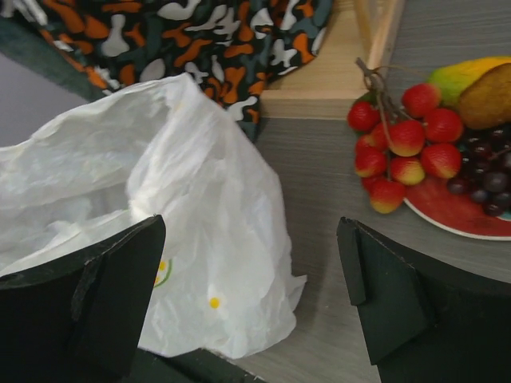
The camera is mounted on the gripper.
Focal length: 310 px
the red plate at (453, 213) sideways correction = 0.215 metres to the right.
